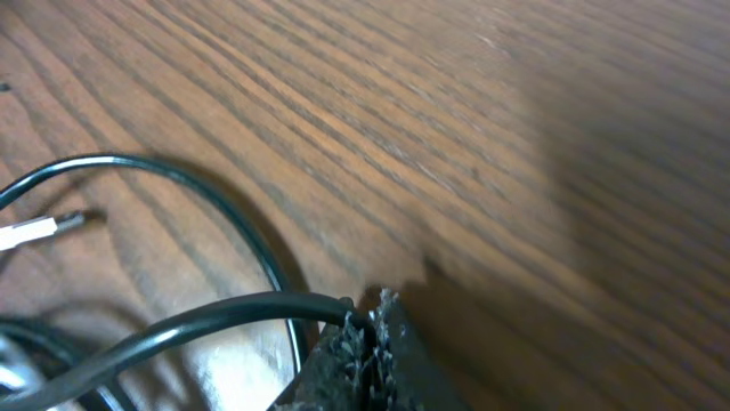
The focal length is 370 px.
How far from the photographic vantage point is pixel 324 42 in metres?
0.132

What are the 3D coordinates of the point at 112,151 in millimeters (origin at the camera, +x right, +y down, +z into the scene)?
(-89, -19, 131)

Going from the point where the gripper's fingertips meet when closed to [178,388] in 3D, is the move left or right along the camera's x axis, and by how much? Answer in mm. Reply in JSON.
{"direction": "left", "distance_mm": 52}

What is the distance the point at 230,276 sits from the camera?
0.369 feet

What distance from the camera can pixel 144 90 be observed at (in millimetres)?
136

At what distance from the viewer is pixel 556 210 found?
0.106 m

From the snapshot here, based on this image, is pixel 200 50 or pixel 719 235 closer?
pixel 719 235

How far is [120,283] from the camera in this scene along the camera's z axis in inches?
4.58

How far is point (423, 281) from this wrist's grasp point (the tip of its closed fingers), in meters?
0.024

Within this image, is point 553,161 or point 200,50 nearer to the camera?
point 553,161

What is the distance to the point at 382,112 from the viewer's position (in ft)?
0.399

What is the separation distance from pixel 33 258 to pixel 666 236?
19.5 cm

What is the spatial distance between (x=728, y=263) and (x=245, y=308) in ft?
0.413

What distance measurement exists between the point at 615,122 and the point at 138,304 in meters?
0.156

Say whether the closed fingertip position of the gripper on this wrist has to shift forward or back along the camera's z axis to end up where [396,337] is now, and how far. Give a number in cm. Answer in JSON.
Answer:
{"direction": "back", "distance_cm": 2.1}

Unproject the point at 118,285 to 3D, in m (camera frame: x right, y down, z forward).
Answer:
(-0.077, 0.026, 0.116)

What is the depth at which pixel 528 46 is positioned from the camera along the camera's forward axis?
12.2 cm

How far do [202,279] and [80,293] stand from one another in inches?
1.63

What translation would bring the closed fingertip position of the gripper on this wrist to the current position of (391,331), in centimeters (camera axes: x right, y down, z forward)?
(0.6, -0.9, -1.9)

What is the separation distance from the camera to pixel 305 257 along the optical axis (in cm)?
11.1

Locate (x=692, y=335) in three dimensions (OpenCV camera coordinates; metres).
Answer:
(0.084, 0.033, 0.093)

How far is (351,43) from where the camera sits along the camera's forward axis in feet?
0.429

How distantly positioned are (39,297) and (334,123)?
111 mm

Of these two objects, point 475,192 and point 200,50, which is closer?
point 475,192

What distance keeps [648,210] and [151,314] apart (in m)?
0.149
